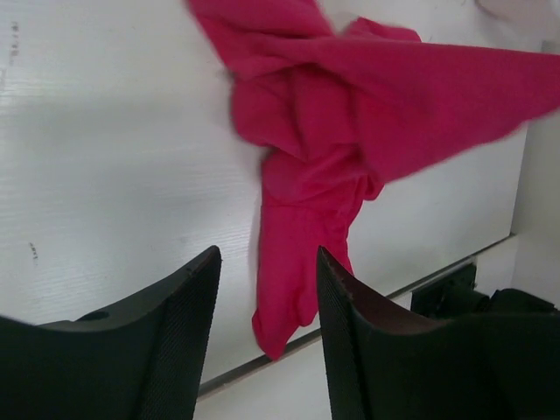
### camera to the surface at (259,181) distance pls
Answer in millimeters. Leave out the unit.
321

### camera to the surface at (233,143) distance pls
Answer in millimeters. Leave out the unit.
297

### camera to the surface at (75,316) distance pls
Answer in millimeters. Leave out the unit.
251

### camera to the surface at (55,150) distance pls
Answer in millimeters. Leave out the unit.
222

